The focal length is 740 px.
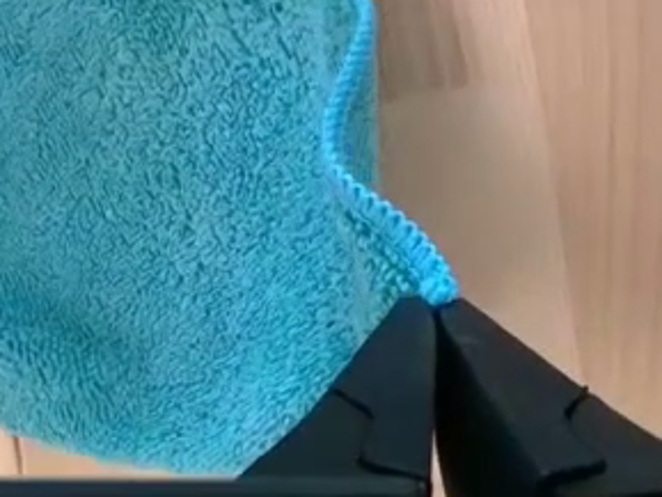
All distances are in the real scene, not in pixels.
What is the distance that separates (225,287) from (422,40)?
8.0 centimetres

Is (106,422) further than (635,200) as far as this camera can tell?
Yes

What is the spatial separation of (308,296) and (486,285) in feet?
0.14

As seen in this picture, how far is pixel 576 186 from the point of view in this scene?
161 mm

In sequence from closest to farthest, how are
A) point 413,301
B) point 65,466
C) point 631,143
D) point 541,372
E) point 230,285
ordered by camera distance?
point 541,372, point 413,301, point 631,143, point 230,285, point 65,466

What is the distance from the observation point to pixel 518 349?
0.09 m

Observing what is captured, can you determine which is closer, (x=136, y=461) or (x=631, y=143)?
(x=631, y=143)

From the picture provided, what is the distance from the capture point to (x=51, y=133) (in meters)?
0.21

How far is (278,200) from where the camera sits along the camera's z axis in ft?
0.61

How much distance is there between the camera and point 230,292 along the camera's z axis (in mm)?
193

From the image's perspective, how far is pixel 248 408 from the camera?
0.19 m

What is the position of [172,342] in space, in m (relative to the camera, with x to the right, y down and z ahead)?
(-0.042, 0.025, 0.201)

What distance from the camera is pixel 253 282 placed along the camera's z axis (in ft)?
0.62

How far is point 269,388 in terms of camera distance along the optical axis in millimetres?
188

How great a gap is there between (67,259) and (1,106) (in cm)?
4.8

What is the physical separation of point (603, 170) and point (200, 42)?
103 millimetres

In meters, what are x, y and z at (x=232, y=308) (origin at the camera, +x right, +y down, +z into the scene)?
(-0.025, 0.015, 0.193)

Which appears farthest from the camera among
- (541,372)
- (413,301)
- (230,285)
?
(230,285)

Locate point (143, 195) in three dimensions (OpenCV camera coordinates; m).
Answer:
(-0.050, -0.014, 0.201)

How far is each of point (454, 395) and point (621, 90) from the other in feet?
0.31

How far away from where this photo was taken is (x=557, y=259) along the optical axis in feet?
0.54

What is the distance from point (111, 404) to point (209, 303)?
0.04 metres

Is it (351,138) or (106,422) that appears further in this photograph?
(106,422)
